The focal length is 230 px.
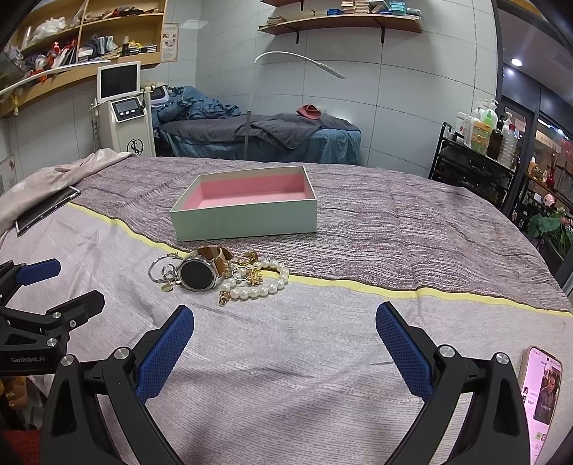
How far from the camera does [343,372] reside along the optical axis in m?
0.133

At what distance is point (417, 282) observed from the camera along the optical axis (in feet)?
0.684

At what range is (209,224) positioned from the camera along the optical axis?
290 millimetres

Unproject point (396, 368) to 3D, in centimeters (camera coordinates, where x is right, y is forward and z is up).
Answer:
(7.9, 12.8, -9.7)

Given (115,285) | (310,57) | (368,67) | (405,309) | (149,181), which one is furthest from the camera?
(310,57)

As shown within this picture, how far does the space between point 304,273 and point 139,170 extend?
24.17 inches

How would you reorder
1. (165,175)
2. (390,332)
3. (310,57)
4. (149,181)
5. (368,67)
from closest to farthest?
(390,332) → (149,181) → (165,175) → (368,67) → (310,57)

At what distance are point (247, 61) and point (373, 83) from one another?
49.32 inches

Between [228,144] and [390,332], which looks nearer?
[390,332]

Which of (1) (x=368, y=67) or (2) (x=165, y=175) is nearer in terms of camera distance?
(2) (x=165, y=175)

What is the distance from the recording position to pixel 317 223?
0.327 metres

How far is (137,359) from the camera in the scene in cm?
5.9

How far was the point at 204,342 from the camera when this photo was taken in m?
0.164

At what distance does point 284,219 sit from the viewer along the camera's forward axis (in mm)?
293

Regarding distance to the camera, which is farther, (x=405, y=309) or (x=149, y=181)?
(x=149, y=181)

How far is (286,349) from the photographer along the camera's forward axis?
157mm

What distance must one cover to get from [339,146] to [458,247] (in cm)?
89.5

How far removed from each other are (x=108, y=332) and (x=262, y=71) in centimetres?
211.8

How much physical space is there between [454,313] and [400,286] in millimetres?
67

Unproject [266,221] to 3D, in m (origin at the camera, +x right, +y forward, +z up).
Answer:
(-0.026, 0.292, 0.015)

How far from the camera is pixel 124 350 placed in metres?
0.060

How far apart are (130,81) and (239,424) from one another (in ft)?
6.319

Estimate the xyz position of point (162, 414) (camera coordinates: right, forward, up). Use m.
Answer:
(-0.088, 0.104, -0.128)
